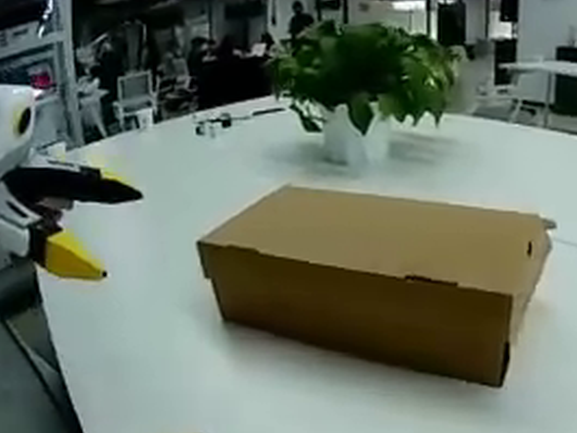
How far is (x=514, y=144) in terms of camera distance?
0.939 metres

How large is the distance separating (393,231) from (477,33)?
5955 millimetres

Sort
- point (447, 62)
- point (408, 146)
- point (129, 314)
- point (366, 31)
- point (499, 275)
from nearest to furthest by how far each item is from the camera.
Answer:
point (499, 275) → point (129, 314) → point (366, 31) → point (447, 62) → point (408, 146)

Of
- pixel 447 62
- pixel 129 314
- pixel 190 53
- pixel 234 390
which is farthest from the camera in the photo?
pixel 190 53

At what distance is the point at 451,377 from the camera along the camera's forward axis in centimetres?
33.7

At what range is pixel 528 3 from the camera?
192.10 inches

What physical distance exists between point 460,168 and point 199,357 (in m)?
0.613

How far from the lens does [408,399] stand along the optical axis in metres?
0.327

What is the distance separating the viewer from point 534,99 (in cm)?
429.0

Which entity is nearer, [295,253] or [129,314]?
[295,253]

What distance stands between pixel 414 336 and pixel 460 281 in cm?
6.5

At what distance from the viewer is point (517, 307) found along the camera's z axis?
29.8cm

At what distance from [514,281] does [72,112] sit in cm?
234.9

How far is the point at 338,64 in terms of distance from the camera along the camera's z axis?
779 millimetres

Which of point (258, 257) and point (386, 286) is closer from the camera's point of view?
point (386, 286)

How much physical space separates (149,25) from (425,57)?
6127 millimetres

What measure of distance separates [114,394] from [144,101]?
5.458m

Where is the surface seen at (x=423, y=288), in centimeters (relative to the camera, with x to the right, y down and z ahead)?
(9.6, 5.2, 31.6)

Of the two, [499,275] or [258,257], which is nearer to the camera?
[499,275]

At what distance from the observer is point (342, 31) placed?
2.573 feet

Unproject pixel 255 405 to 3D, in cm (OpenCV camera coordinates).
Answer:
(-3.4, 15.0, 35.3)

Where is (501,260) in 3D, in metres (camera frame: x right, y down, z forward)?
(0.161, 0.033, 0.321)

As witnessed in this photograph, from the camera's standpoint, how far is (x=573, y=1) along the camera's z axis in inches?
173.90
